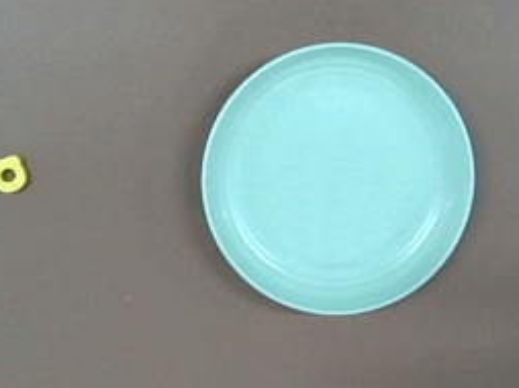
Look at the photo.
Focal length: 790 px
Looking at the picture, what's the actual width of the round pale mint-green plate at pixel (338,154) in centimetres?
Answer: 19.7 cm
